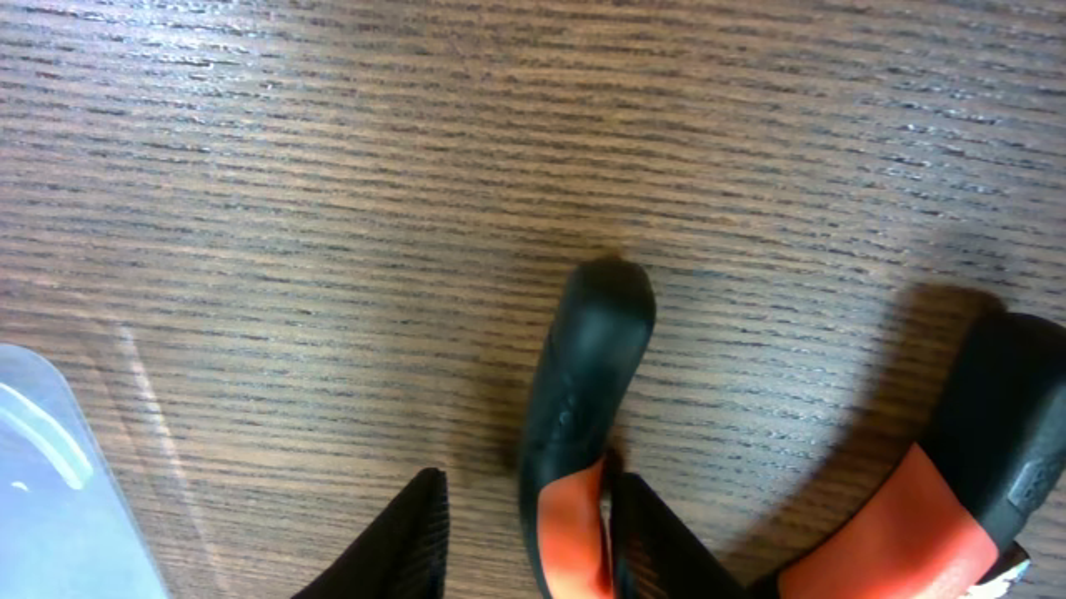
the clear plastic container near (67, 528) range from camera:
117 mm
